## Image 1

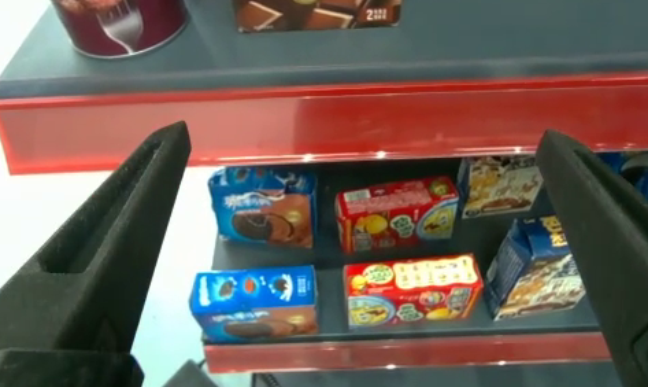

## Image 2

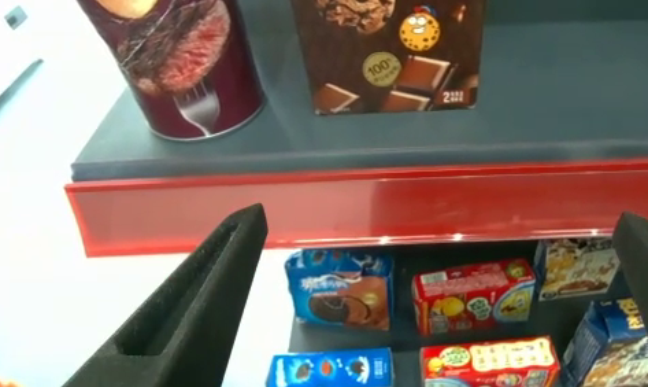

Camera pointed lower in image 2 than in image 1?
No.

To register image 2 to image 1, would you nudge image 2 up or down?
Up.

